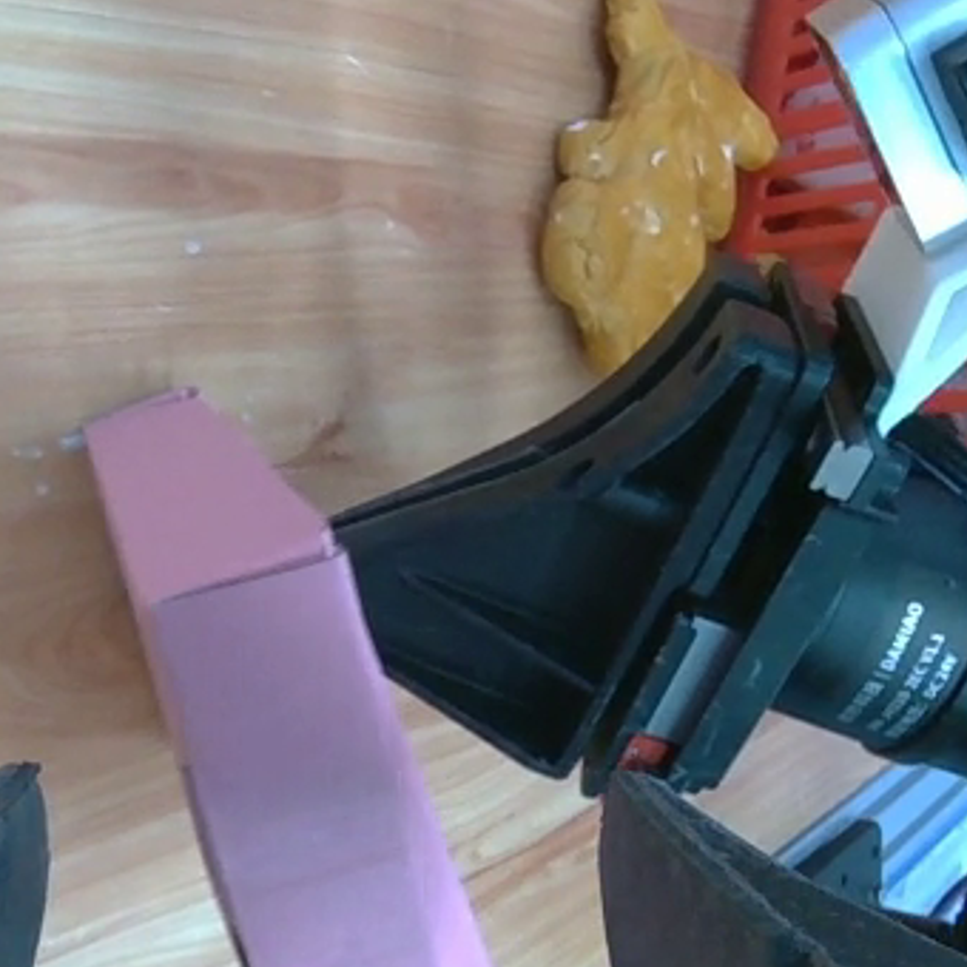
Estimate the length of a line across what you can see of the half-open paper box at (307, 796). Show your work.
Real size ≈ 2.7 cm
Edges: (198, 834), (413, 761)
Size in pixels = sqrt((413 - 198)^2 + (834 - 761)^2) = 227 px
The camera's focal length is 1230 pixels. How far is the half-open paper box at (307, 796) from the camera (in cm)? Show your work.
Distance from the camera = focal length * real size / size in pixels = 1230 * 2.7 / 227 = 14.6 cm
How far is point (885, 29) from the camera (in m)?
0.184
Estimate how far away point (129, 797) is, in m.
0.275
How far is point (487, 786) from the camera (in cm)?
37.6
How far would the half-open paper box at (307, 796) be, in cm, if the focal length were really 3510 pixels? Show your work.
Distance from the camera = focal length * real size / size in pixels = 3510 * 2.7 / 227 = 41.7 cm
